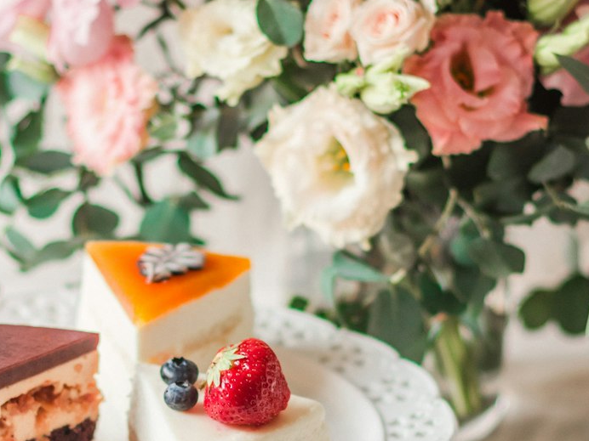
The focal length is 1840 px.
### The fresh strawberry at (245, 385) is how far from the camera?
739 millimetres

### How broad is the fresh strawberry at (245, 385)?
35 millimetres

